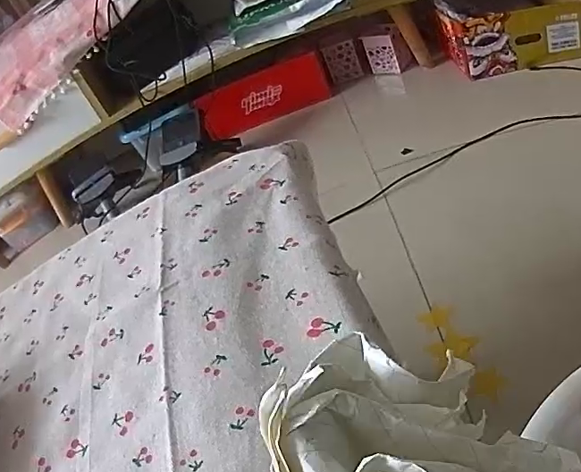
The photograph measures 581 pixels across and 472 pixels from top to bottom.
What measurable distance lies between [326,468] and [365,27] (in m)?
1.178

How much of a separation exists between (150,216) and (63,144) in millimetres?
821

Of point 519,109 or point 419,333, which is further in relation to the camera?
point 519,109

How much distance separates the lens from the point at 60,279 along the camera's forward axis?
423 mm

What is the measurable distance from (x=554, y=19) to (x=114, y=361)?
41.01 inches

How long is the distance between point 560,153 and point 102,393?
766 millimetres

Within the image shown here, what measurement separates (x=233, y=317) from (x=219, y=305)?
0.016 metres

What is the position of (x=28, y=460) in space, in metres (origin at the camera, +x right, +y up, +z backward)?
(-0.168, -0.124, -0.294)

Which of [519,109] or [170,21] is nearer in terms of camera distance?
[519,109]

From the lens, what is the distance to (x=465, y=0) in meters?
1.051

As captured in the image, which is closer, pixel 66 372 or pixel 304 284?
pixel 304 284

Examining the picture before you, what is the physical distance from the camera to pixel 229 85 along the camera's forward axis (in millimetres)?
1145

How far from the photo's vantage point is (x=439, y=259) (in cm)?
72.2

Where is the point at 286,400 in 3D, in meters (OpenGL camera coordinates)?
(-0.001, -0.039, -0.127)

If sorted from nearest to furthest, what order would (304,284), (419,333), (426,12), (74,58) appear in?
1. (304,284)
2. (419,333)
3. (74,58)
4. (426,12)

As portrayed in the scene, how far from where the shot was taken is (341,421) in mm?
123

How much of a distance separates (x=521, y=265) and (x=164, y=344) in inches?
20.11

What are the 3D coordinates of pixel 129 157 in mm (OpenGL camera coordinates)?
(-360, 192, -1206)

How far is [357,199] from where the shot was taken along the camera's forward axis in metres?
0.886

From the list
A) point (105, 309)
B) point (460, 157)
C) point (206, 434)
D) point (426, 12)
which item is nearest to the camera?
point (206, 434)

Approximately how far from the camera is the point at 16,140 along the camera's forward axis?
3.572ft

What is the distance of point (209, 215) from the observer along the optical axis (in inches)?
15.32

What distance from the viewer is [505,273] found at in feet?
2.169
